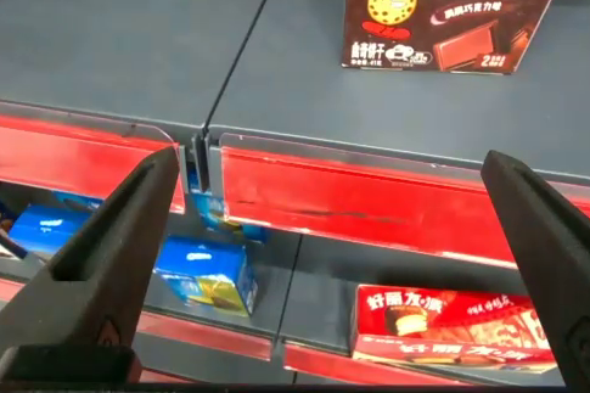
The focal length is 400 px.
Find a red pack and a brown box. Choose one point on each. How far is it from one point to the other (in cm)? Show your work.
Red pack: at (419, 326), depth ≈ 43.4 cm
Brown box: at (445, 10), depth ≈ 19.4 cm
Difference in the image plane ≈ 25.5 cm
Depth difference = 43.4 - 19.4 = 24.0 cm
Total distance = √(difference in the image plane² + depth difference²) = √(25.5² + 24.0²) = 35.0 cm
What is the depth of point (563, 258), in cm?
8.5
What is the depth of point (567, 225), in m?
0.092
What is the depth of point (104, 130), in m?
0.209
